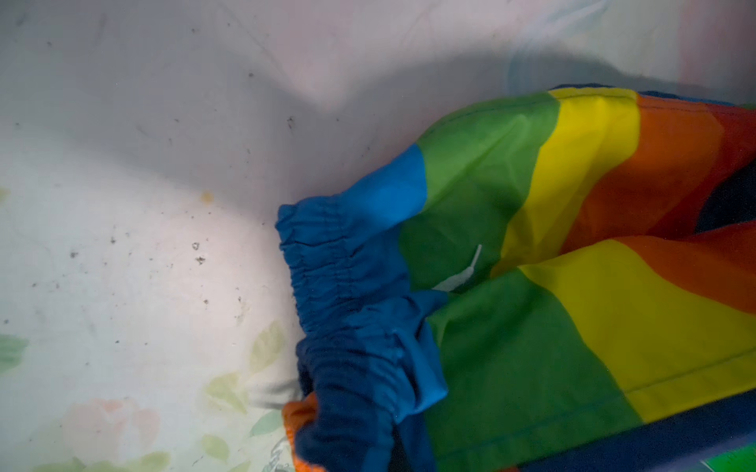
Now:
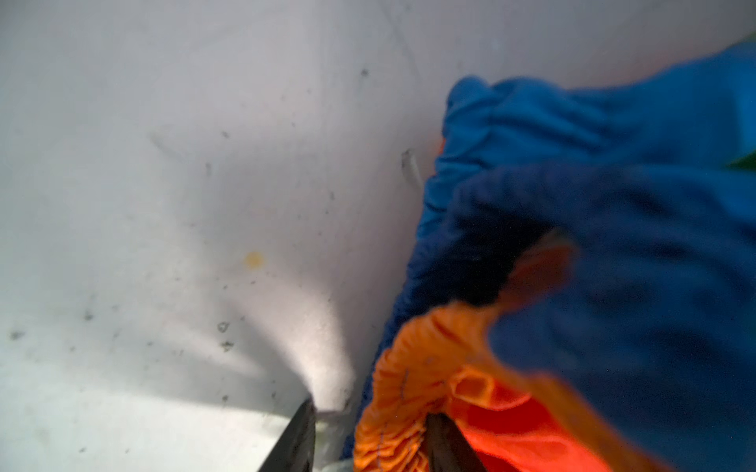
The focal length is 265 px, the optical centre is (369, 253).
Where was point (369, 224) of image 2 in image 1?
[281, 163]
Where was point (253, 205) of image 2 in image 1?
[202, 156]
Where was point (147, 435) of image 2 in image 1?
[158, 327]
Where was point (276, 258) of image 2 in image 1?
[223, 191]
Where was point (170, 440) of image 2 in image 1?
[174, 333]
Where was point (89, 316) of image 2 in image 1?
[113, 235]
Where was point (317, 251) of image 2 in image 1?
[249, 184]
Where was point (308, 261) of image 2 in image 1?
[245, 191]
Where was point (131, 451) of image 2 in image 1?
[148, 341]
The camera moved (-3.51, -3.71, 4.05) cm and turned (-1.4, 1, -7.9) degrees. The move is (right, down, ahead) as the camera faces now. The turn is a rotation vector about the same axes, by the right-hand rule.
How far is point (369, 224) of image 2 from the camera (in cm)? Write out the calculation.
Same point in image 1: (281, 163)
Lens distortion: small
Without the rotation = (281, 163) rotated by (1.4, -1, 7.9) degrees = (289, 143)
Disparity in y = 143 − 224 = -81 px
Pixels from centre = 143 − 253 = -110 px
Depth = (focal length × move down − pixels from centre × move ahead) ÷ disparity = (265 × (-3.71) − (-110) × 4.05) ÷ (-81) = (-983.15 − (-445.5)) ÷ (-81) = -537.65 ÷ (-81) = 6.6 cm
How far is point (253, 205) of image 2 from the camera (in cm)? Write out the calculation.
Same point in image 1: (202, 156)
Lens distortion: small
Without the rotation = (202, 156) rotated by (1.4, -1, 7.9) degrees = (209, 125)
Disparity in y = 125 − 205 = -80 px
Pixels from centre = 125 − 253 = -128 px
Depth = (focal length × move down − pixels from centre × move ahead) ÷ disparity = (265 × (-3.71) − (-128) × 4.05) ÷ (-80) = (-983.15 − (-518.4)) ÷ (-80) = -464.75 ÷ (-80) = 5.8 cm
